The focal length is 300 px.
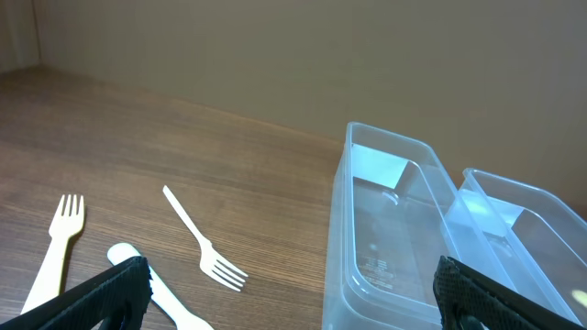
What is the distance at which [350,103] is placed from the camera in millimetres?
592

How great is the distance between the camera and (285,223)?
1.223ft

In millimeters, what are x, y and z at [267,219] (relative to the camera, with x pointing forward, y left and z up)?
(369, 34, -66)

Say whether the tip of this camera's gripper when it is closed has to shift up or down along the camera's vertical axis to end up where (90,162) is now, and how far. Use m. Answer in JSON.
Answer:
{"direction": "up", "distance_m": 0.038}

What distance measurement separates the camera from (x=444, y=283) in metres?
0.089

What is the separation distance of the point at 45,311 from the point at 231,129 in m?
0.508

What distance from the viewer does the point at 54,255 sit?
0.844 feet

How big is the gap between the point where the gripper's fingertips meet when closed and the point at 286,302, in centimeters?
20.6

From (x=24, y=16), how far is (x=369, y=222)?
713mm

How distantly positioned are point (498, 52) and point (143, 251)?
2.066 ft

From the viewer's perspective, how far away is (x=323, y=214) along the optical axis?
407mm

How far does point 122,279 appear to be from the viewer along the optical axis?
0.080 m

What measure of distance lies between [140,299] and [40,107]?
1.720 ft

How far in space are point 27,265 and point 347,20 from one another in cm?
53.7

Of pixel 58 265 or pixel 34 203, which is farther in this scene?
pixel 34 203

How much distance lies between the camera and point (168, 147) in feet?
1.484

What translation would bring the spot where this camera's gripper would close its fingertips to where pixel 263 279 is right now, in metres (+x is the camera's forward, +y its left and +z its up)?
(0.200, 0.029, -0.078)

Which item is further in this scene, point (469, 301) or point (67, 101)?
point (67, 101)

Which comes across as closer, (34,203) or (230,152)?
(34,203)

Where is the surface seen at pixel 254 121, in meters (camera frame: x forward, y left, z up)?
(0.609, 0.081, 0.091)

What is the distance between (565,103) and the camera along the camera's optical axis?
1.829 feet

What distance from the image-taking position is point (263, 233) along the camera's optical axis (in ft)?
1.142

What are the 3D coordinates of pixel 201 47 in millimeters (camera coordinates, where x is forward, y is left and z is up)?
(562, 177, 226)

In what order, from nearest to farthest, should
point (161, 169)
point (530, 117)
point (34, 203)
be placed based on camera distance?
1. point (34, 203)
2. point (161, 169)
3. point (530, 117)

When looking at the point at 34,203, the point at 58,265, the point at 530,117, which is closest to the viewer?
the point at 58,265

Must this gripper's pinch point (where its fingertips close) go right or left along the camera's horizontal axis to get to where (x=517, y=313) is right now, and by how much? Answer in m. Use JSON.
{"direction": "right", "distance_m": 0.047}

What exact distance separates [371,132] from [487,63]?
0.282 m
